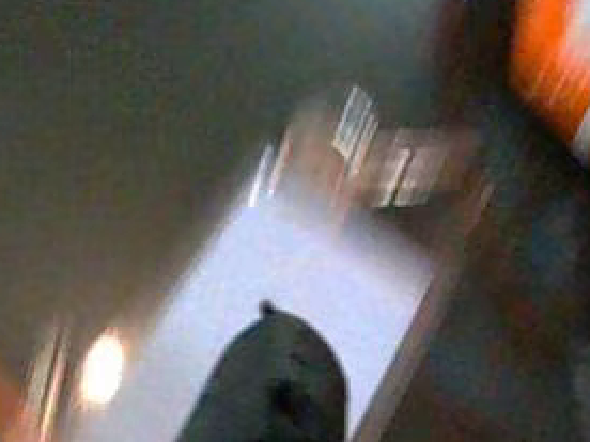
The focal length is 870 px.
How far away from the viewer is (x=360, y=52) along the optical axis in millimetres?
263

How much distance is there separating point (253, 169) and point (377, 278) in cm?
4.6

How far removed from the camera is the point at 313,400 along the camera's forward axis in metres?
0.083

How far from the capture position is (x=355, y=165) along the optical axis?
24.2 cm

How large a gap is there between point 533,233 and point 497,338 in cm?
3.5

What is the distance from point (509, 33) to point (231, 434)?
22.3 cm

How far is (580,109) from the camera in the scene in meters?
0.222

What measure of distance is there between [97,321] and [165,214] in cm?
3.4

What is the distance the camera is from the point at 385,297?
22.1 cm

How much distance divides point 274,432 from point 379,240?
15.8 cm

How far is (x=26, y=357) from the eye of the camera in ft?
0.693

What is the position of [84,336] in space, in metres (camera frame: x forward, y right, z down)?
(0.215, -0.050, 0.028)

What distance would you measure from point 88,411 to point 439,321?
3.48 inches

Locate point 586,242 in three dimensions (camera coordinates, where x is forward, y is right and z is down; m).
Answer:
(0.235, 0.082, 0.006)

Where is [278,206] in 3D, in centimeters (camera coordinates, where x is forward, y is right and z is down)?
(23.4, -0.4, -0.4)

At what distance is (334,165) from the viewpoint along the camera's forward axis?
0.242 meters

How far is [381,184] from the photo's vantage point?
239 millimetres

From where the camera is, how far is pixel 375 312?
0.717 feet
